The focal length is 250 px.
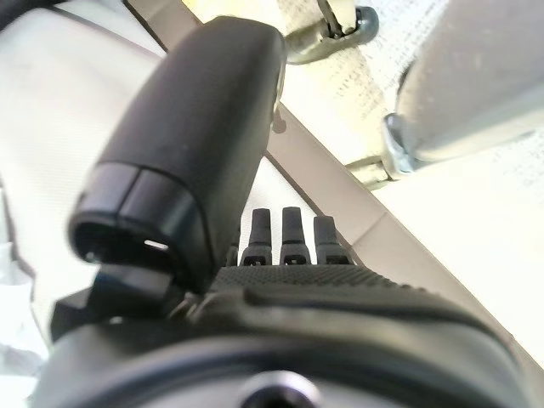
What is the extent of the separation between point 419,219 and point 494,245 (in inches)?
5.84

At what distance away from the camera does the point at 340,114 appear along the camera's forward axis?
545mm

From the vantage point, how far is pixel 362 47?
20.39 inches

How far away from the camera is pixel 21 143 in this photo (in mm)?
270

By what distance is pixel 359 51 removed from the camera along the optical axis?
51.9cm

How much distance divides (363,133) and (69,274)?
0.548 meters

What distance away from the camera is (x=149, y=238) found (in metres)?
0.052

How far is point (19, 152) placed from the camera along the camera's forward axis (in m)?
0.267

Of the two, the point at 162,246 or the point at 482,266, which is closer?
the point at 162,246

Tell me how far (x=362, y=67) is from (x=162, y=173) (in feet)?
1.939

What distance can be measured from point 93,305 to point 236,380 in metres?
0.033

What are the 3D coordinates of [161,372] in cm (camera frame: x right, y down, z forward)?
(-1.6, 3.1, 4.7)

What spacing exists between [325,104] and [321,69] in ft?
0.234

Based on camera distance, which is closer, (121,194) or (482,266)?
(121,194)

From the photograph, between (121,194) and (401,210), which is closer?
(121,194)

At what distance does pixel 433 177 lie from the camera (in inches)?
20.34

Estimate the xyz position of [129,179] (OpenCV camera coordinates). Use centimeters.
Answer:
(-2.5, -0.5, 5.3)

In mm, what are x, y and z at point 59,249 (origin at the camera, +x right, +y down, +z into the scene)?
(-185, 46, 250)

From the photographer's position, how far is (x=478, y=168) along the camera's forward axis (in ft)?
1.626

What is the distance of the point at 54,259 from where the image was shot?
0.248 meters

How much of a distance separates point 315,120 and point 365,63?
14.1 centimetres
